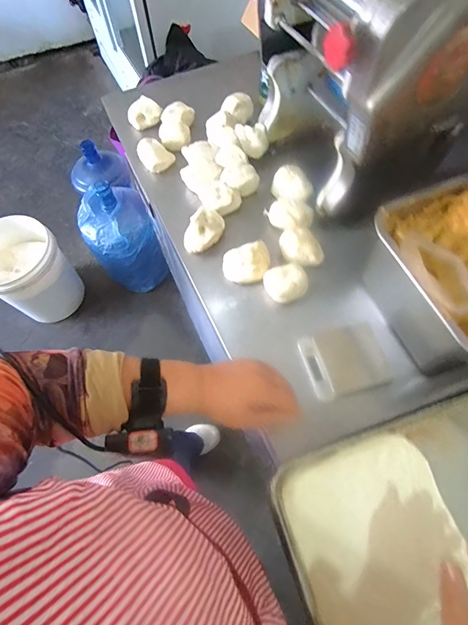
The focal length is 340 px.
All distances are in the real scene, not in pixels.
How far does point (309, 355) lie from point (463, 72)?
440 millimetres

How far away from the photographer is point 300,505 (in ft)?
1.40

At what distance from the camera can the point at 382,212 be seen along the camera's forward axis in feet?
1.60

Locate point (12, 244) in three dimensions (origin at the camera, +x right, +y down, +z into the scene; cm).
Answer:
(-81.7, -25.0, 124.9)

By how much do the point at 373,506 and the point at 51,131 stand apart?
2457 mm

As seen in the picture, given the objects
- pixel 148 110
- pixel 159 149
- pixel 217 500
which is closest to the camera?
pixel 159 149

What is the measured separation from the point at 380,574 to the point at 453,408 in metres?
0.23

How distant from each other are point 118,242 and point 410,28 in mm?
1043

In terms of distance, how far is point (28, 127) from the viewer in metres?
2.02

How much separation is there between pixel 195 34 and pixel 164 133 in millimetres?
901

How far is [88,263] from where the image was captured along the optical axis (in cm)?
168.0

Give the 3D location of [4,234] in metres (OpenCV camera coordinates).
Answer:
(-0.847, -0.287, 1.247)

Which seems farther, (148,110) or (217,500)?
(217,500)

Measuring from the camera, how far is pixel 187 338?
1.36 metres

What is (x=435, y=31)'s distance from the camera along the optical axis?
378mm

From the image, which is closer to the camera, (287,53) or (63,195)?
(287,53)

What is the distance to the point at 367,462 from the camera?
0.44 metres

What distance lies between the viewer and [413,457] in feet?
1.47

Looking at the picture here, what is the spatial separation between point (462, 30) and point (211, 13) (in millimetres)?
1279

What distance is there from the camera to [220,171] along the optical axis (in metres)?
0.68

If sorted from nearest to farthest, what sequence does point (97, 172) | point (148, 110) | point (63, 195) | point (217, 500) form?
1. point (148, 110)
2. point (217, 500)
3. point (97, 172)
4. point (63, 195)

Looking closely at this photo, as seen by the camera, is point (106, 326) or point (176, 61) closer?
point (176, 61)

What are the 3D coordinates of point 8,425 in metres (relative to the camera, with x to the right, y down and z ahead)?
(-0.171, 0.086, 0.257)
